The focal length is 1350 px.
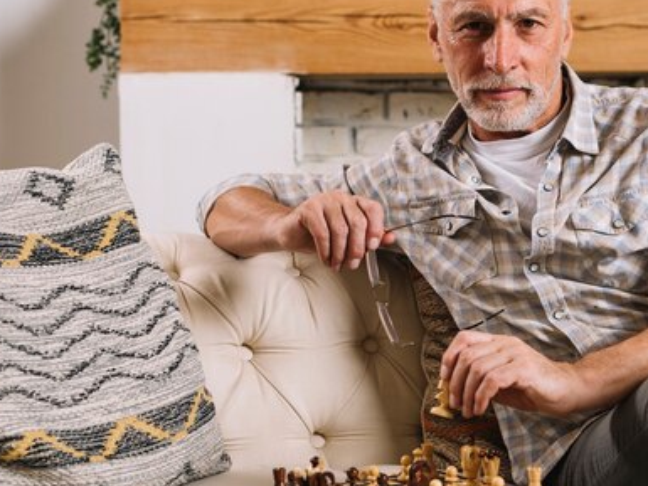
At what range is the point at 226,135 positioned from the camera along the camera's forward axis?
12.5 ft

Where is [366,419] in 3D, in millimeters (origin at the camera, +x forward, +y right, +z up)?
(1904, 59, -248)

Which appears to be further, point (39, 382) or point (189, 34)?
point (189, 34)

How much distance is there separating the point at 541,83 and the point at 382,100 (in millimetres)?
2139

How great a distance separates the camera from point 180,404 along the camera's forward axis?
5.45 ft

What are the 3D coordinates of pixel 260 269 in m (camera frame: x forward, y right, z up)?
(1.95, -0.09, -0.04)

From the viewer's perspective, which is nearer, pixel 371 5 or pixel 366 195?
pixel 366 195

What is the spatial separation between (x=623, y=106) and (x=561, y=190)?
160 millimetres

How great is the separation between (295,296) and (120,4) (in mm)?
1997

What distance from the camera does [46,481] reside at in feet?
4.93

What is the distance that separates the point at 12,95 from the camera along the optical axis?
13.7ft

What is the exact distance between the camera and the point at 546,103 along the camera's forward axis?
6.21ft

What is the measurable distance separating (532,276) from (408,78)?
89.3 inches

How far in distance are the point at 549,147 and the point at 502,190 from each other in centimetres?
11

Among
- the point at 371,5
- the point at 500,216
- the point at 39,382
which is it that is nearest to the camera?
the point at 39,382

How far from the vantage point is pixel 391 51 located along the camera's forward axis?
145 inches

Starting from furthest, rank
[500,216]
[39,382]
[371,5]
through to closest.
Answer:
[371,5] > [500,216] > [39,382]

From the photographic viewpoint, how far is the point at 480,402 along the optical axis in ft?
4.98

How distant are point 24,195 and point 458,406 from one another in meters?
0.60

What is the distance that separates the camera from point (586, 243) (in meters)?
1.76

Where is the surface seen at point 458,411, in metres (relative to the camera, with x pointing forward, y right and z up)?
(1.62, 0.16, -0.20)

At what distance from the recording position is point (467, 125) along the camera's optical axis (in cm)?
199
